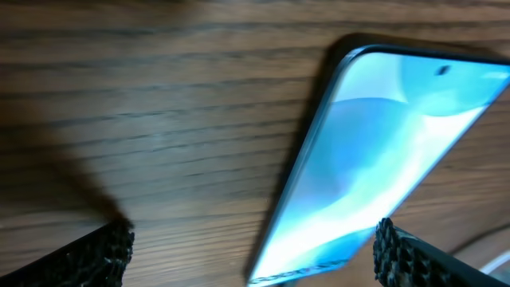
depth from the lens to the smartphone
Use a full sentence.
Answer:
The z-distance from the camera to the smartphone is 8.4 cm.
